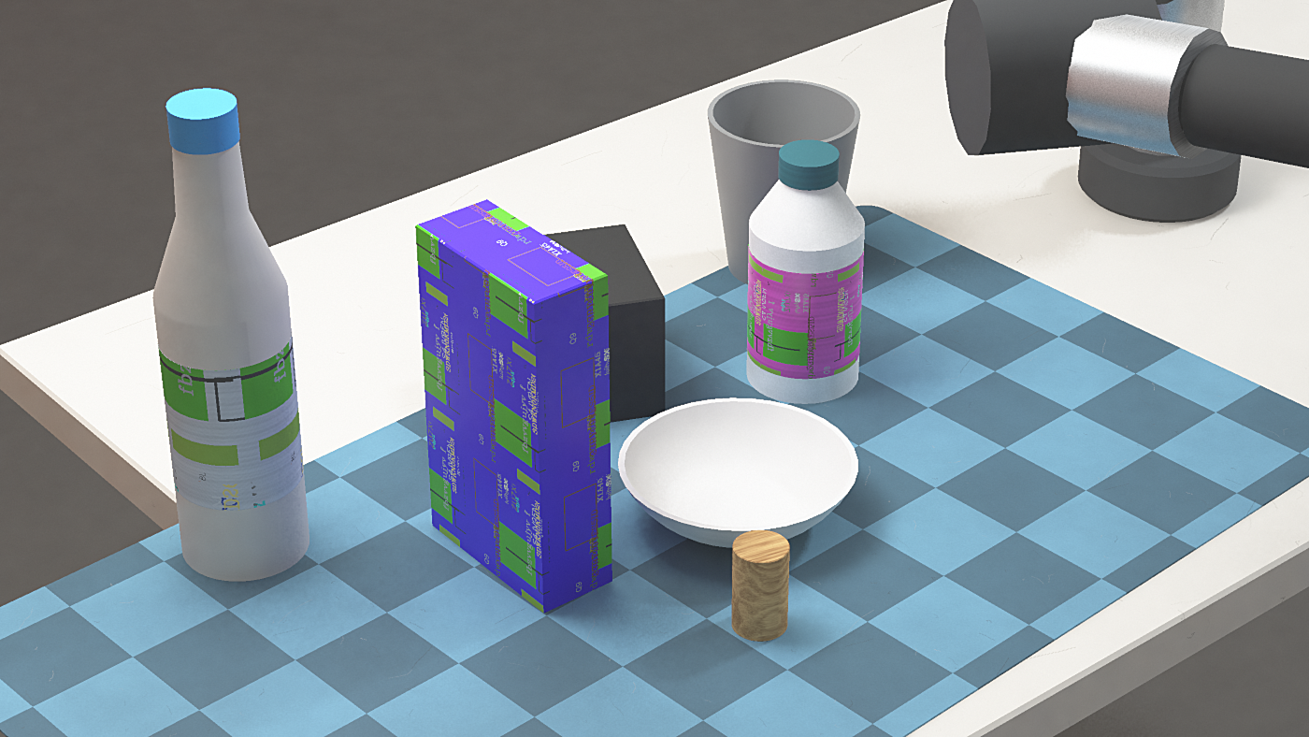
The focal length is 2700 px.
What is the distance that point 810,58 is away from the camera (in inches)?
68.56

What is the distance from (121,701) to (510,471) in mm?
198

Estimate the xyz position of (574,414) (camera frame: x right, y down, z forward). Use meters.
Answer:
(-0.035, 0.020, 1.190)

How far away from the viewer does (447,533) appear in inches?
50.47

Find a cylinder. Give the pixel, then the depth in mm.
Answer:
(760,585), 1198 mm

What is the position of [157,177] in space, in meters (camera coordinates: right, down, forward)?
(-0.613, -0.236, 3.333)

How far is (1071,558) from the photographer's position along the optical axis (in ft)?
4.160

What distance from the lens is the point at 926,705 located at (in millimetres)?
1175

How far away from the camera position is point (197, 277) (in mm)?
1179

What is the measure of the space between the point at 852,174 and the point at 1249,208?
0.760ft

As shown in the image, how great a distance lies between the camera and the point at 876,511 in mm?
1302

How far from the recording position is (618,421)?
1.371m

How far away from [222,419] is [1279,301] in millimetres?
600

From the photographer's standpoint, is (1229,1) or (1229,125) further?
(1229,1)

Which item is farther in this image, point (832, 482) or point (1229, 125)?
point (832, 482)

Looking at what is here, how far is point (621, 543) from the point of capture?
1280 millimetres

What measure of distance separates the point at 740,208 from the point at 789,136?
2.68 inches

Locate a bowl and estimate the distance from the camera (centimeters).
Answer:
[737,469], 132.5 centimeters

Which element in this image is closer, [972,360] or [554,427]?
[554,427]
